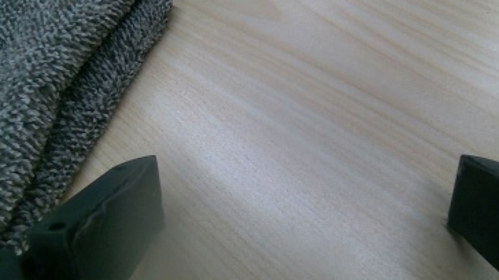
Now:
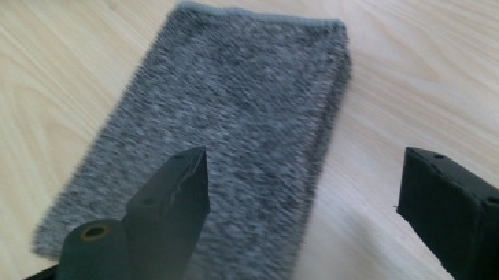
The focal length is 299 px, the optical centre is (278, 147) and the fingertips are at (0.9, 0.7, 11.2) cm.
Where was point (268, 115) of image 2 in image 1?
[13, 50]
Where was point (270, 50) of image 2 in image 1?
out of view
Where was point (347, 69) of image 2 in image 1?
[161, 4]
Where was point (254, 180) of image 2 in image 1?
out of view
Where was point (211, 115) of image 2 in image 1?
out of view
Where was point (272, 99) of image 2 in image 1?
[24, 30]
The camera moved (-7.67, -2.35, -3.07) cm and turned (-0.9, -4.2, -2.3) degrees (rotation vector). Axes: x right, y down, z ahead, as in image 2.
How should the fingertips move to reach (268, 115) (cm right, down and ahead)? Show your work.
In image 1: (13, 50)
Lens distortion: small
With the camera's turn undone = (13, 50) rotated by (0.9, 4.2, 2.3) degrees = (52, 41)
Disparity in x = 52 - 268 = -216 px
Pixels from centre = 52 - 278 = -226 px
Depth = (focal length * move right - pixels from centre * move ahead) / disparity = (299 * (-7.67) - (-226) * (-3.07)) / (-216) = (-2293.33 - 693.82) / (-216) = -2987.15 / (-216) = 13.8 cm
Right of the camera = (x - centre x) * depth / focal length = (268 - 278) * 13.8 / 299 = -0.5 cm
Down from the camera = (y - centre y) * depth / focal length = (115 - 147) * 13.8 / 299 = -1.5 cm
From the fingertips = (right, down, depth) - fingertips = (-0.5, -1.5, 13.8) - (0.9, 0.7, 11.2) = (-1.4, -2.2, 2.6) cm
Between the fingers? no
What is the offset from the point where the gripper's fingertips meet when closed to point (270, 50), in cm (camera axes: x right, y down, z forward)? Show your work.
In image 1: out of view, so can't triangulate
Depth by eye: about 15.3 cm
Right of the camera = (x - centre x) * depth / focal length = (270 - 278) * 15.3 / 299 = -0.4 cm
Down from the camera = (y - centre y) * depth / focal length = (50 - 147) * 15.3 / 299 = -5.0 cm
From the fingertips = (right, down, depth) - fingertips = (-0.4, -5.0, 15.3) - (0.9, 0.7, 11.2) = (-1.3, -5.7, 4.1) cm
Between the fingers? no
